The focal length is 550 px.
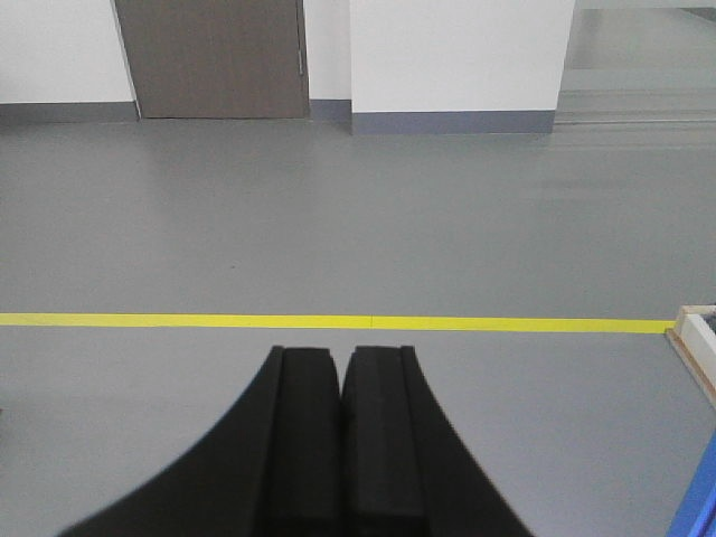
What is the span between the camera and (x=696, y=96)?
105.36 inches

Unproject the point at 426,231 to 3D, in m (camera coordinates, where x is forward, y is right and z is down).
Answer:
(1.891, 0.284, -0.043)

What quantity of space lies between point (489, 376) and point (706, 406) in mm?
458

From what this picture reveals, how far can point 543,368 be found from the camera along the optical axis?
1324 millimetres

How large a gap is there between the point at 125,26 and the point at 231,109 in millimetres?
623

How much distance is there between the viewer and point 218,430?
101mm

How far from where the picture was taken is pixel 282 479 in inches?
3.64

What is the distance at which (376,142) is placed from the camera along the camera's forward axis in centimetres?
259.2

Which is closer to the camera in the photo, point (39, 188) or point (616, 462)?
point (616, 462)

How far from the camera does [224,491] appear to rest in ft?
0.267

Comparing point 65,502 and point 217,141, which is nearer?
point 65,502

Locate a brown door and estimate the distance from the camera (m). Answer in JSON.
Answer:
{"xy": [214, 56], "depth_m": 2.794}

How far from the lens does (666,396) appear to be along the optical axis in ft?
4.062

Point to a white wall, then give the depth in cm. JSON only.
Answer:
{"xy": [458, 56], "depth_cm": 249.2}

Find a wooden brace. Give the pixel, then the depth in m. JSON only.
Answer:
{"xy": [696, 348], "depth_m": 1.303}

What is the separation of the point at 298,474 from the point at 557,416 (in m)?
1.250

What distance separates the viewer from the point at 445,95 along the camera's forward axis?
2580 millimetres

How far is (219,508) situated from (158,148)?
2.757 metres

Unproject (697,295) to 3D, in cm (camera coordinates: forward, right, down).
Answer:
(154.7, 98.1, 14.6)

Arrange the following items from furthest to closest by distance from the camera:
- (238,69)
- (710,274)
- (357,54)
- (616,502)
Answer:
1. (238,69)
2. (357,54)
3. (710,274)
4. (616,502)
